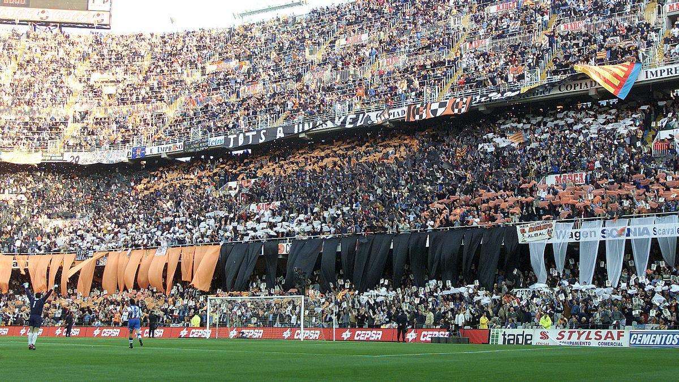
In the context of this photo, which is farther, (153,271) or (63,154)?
(63,154)

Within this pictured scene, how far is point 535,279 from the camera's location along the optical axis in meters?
35.0

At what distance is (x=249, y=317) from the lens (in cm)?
3931

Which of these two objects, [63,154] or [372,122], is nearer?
[372,122]

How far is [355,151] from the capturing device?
161 ft

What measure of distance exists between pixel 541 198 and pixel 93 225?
3109 cm

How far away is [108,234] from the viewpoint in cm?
5100

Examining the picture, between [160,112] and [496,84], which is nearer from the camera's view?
[496,84]

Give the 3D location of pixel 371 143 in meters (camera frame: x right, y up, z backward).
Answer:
(2.01, 2.99, -49.16)

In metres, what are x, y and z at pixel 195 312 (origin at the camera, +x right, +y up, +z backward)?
(-7.78, -6.54, -42.28)

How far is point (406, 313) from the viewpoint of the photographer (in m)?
35.3

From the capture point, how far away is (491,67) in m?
45.6

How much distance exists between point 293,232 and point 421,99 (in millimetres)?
11336

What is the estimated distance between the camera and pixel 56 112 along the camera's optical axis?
200 feet

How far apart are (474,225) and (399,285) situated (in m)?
4.97

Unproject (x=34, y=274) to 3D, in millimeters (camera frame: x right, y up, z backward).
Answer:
(-19363, -5286, -49719)

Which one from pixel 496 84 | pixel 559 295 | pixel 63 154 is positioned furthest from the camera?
pixel 63 154

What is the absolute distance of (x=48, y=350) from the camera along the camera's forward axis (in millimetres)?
23391

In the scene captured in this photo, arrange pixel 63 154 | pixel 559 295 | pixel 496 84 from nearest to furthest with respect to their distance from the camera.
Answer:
pixel 559 295
pixel 496 84
pixel 63 154

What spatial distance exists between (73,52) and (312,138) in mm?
26785

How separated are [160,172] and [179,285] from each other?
13856 millimetres

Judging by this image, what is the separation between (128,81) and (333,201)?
1022 inches

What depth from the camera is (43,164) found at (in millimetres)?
59844
